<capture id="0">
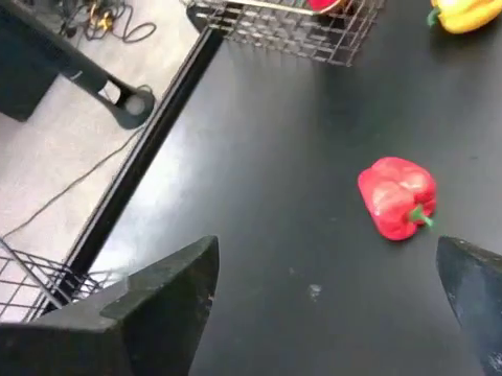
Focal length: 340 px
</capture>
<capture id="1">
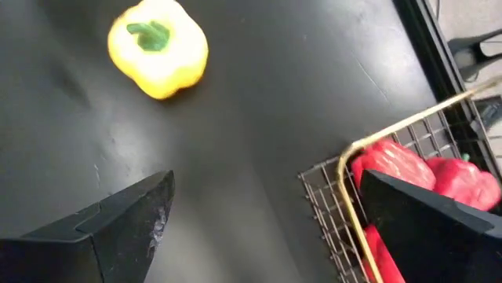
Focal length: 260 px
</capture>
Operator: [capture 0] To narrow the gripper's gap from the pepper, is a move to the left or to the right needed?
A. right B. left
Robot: A
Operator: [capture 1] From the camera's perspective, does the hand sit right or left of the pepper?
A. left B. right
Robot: B
